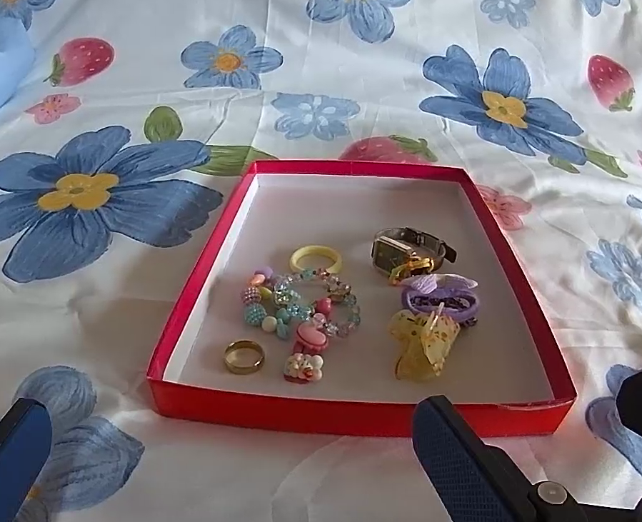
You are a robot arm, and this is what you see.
<question>Depth to point (x=28, y=173), please. (in centimeters)</question>
<answer>About 40.2 centimetres from the camera.</answer>
<question>Depth to point (x=535, y=513), please. (in centimeters)</question>
<answer>About 6.7 centimetres from the camera.</answer>
<question>Depth to point (x=178, y=446), please. (in centimeters)</question>
<answer>About 16.9 centimetres from the camera.</answer>
<question>Depth to point (x=343, y=364), please. (in centimeters)</question>
<answer>About 24.4 centimetres from the camera.</answer>
<question>Depth to point (x=145, y=431), please. (in centimeters)</question>
<answer>About 17.8 centimetres from the camera.</answer>
<question>Depth to point (x=498, y=179), please. (in centimeters)</question>
<answer>About 46.0 centimetres from the camera.</answer>
<question>how far away is point (x=131, y=395) from the camera in this shot
(in centimeters)</question>
<answer>The camera is 20.1 centimetres from point (x=131, y=395).</answer>
